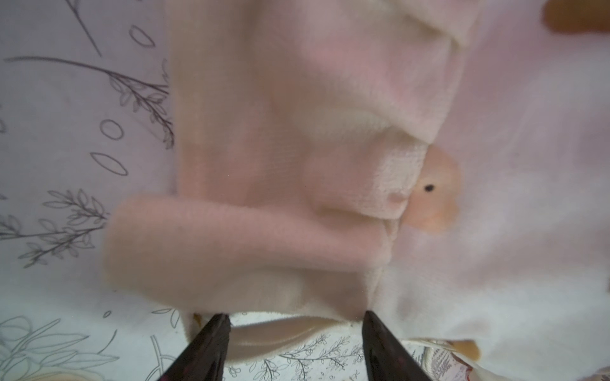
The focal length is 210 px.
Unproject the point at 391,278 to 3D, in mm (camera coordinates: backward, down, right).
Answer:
(-88, 32, 39)

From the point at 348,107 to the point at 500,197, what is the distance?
59mm

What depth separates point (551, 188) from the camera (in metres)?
0.07

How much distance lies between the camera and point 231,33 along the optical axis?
0.224 feet

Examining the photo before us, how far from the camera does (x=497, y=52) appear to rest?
61mm

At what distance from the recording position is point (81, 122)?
7.0 centimetres

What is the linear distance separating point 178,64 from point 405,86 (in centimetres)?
7.4

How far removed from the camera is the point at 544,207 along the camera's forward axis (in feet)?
0.24

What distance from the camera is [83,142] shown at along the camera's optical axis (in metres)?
0.07

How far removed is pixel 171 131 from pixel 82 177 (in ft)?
0.11

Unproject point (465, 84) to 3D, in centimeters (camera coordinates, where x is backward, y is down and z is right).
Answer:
(-6.4, -3.1, 5.0)

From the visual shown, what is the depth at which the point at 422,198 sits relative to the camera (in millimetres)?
76

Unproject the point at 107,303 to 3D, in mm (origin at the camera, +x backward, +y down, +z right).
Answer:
(-89, 42, -80)

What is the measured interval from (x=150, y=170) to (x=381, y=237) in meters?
0.09

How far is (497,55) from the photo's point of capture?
0.06m

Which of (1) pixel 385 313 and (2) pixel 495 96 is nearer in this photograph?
(2) pixel 495 96

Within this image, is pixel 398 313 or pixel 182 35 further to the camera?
pixel 398 313

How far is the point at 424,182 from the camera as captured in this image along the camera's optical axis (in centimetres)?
7.5

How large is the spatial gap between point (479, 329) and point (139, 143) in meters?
0.15

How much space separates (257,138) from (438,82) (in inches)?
2.36

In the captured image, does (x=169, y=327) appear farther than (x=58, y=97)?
Yes
